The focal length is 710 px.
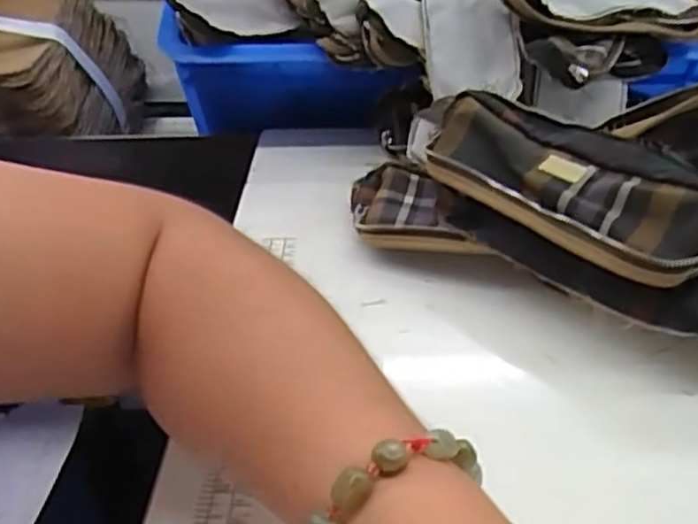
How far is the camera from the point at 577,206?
15.04 inches

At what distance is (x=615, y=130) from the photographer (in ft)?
1.332

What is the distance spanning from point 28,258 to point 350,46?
1.074 ft

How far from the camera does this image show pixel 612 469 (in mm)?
347

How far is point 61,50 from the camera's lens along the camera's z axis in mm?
635

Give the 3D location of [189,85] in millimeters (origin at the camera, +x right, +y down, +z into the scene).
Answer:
(-131, -145, 586)

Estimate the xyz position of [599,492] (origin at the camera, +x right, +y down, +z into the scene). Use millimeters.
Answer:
(125, 115, 347)

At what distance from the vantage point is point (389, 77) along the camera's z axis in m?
0.542

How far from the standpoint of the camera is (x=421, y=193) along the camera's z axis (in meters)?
0.457

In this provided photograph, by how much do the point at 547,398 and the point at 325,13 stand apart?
0.327 metres

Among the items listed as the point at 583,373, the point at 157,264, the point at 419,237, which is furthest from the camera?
the point at 419,237

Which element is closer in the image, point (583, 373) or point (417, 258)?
point (583, 373)

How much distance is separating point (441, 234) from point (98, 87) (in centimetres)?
41.6

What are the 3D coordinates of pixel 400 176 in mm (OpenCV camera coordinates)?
(34, -56, 465)

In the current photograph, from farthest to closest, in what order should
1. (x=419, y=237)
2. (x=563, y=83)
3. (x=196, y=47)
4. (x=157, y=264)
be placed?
(x=196, y=47) → (x=563, y=83) → (x=419, y=237) → (x=157, y=264)

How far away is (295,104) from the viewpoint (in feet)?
1.953

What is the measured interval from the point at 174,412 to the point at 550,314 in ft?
0.701

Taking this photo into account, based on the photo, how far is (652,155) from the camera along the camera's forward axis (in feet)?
1.262

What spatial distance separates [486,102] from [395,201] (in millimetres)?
85

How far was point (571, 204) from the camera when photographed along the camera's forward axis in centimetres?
38.3

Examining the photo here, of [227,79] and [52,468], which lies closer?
[227,79]

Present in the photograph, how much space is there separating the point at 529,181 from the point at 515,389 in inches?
4.69
